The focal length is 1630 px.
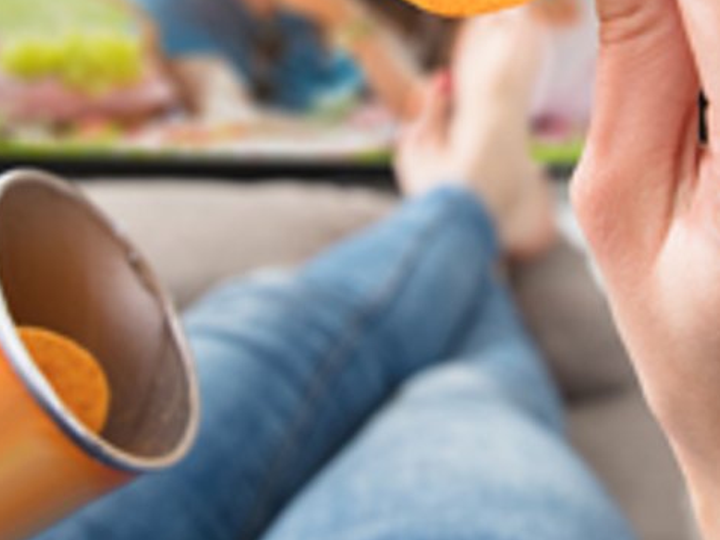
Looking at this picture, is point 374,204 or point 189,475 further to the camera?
point 374,204

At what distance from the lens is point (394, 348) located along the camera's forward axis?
1.06m

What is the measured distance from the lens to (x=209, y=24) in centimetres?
288

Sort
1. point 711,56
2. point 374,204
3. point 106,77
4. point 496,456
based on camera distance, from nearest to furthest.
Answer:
1. point 711,56
2. point 496,456
3. point 374,204
4. point 106,77

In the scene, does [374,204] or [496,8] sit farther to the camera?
[374,204]

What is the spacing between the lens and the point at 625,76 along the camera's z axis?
1.31ft

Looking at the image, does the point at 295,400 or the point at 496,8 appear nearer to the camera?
the point at 496,8

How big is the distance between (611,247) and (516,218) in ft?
4.23

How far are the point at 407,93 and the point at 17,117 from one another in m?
0.70

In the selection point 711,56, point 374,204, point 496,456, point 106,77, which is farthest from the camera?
point 106,77

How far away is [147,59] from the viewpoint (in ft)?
9.47

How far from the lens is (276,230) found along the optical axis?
1517mm

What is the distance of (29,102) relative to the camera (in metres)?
2.88

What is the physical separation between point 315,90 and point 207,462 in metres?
2.12

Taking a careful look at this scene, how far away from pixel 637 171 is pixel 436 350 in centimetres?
73

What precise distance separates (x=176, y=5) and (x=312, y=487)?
2135mm

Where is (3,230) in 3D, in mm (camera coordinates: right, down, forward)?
(-117, -13, 531)

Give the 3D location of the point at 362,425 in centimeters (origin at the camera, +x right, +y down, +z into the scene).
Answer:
(0, 10, 103)

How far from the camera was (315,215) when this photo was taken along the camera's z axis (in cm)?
158

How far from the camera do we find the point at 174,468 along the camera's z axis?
2.69 feet

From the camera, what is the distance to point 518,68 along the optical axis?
1780mm

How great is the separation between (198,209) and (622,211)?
114 centimetres

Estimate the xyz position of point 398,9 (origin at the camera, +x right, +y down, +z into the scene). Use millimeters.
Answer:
(67, -462, 2900)
